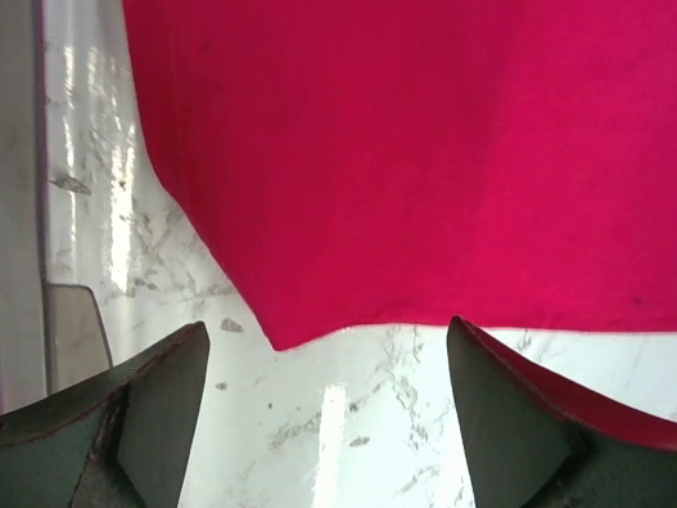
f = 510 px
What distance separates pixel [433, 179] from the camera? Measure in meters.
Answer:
approx. 0.216 m
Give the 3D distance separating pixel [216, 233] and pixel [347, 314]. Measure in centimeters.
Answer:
approx. 7.2 cm
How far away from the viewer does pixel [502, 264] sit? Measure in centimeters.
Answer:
approx. 24.2 cm
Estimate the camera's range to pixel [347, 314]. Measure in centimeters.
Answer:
approx. 23.4 cm
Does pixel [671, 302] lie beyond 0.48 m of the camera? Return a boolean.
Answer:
false
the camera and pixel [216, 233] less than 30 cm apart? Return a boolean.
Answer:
true
